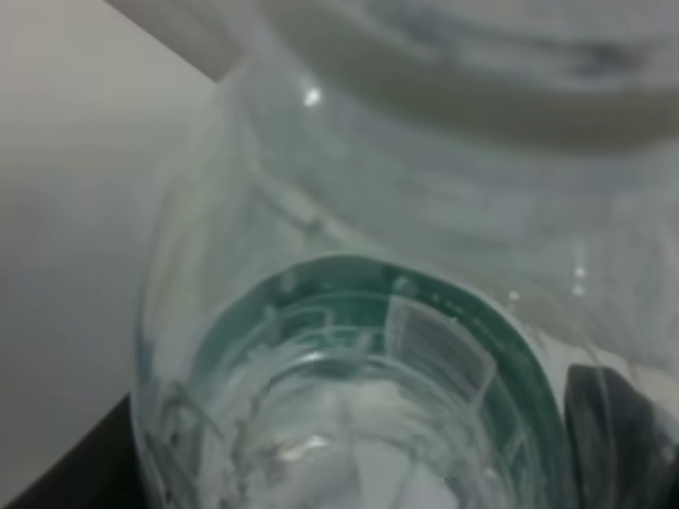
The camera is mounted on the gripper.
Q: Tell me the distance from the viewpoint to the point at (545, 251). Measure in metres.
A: 0.353 m
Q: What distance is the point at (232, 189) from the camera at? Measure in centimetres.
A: 33.0 cm
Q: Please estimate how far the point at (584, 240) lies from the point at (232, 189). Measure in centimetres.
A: 15.3 cm
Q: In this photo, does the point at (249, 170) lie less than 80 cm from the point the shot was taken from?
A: Yes
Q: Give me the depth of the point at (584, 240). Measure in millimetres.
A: 355 mm
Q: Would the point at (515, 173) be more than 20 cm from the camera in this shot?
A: Yes
